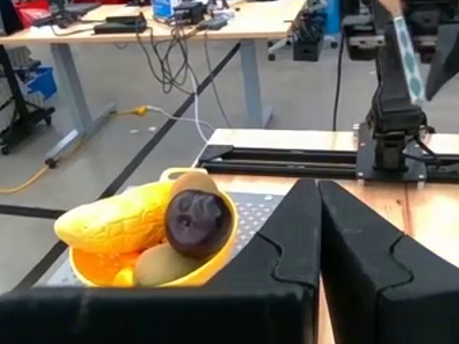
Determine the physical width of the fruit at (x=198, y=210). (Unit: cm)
About 5 cm
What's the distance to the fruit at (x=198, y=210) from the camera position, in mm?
About 361 mm
